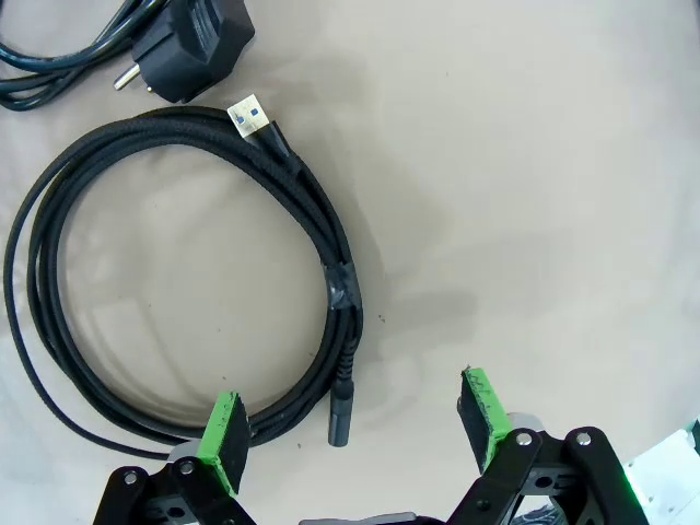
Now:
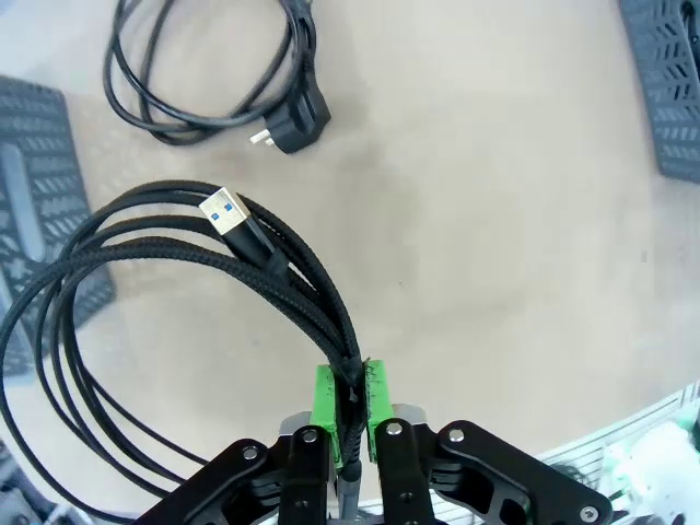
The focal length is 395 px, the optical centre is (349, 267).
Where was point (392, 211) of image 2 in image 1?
[366, 200]
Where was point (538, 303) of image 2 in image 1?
[579, 334]
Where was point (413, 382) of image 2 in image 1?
[398, 449]
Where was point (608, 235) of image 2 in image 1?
[670, 236]
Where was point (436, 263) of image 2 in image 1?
[439, 284]
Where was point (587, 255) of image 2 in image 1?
[645, 264]
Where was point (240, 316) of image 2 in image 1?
[134, 369]
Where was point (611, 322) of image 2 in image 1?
[658, 347]
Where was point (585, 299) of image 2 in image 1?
[634, 322]
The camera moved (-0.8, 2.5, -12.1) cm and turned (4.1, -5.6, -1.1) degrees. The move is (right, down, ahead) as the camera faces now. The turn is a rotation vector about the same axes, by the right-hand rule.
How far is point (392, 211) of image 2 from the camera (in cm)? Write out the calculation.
In image 1: (366, 200)
Lens distortion: small
With the camera's turn undone = (366, 200) rotated by (-4.1, 5.6, 1.1) degrees = (406, 229)
Parallax in y = 229 - 211 = 18 px
Pixels from centre = 229 - 267 = -38 px
Depth = (focal length · move down - pixels from centre · move ahead) / parallax = (395 · 2.5 - (-38) · (-12.1)) / 18 = (987.5 - 459.8) / 18 = 527.7 / 18 = 29.3 cm
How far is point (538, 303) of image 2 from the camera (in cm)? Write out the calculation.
In image 1: (579, 334)
Lens distortion: too large to triangulate
Estimated depth ≈ 30.3 cm
